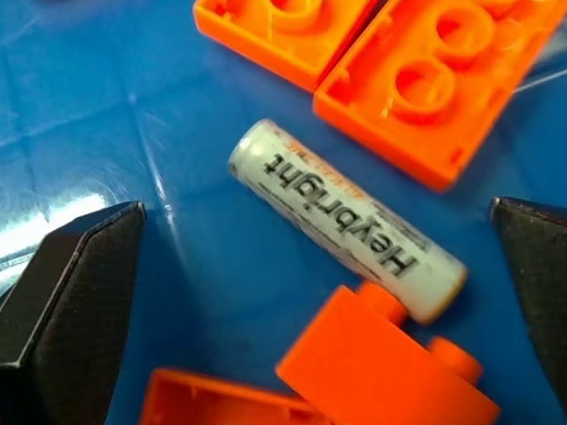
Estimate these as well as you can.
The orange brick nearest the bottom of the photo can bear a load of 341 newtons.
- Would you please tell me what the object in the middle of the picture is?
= A Heybright battery
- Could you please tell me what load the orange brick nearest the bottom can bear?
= 341 newtons
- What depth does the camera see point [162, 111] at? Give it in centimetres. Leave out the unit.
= 10.8
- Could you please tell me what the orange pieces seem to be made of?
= They seem to be made of plastic.
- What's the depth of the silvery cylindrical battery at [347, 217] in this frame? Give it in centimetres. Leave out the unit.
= 9.5
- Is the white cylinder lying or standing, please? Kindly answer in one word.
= Lying
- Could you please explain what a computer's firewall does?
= A firewall monitors network traffic and blocks connections that its rules do not allow.
